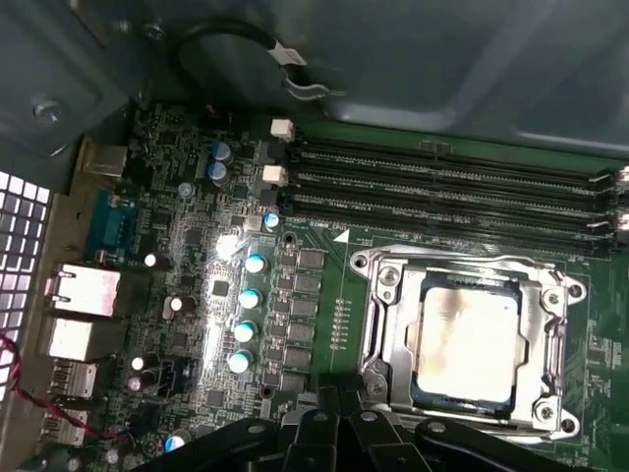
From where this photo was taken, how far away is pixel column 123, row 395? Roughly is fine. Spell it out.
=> One hundred sixty-two millimetres
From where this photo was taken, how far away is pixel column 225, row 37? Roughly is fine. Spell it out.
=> One hundred thirty-two millimetres
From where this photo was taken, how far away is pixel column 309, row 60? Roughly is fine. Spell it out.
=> One hundred forty-six millimetres
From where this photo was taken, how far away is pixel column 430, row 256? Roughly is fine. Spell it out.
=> One hundred sixty-nine millimetres
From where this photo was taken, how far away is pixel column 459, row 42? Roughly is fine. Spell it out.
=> One hundred twenty-five millimetres
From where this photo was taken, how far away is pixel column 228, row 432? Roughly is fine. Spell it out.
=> One hundred millimetres
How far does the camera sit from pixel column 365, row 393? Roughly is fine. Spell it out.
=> One hundred fifty-two millimetres
